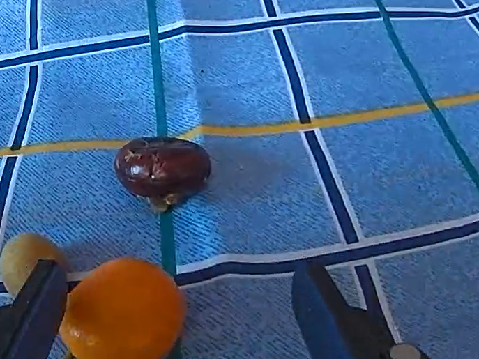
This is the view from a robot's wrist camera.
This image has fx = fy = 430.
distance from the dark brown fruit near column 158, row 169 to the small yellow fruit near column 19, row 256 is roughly 63mm
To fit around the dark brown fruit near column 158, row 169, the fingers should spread 35mm.
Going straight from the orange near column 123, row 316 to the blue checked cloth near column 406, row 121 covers 175mm.
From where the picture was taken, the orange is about 115mm away.
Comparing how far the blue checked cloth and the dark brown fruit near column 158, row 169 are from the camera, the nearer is the dark brown fruit.
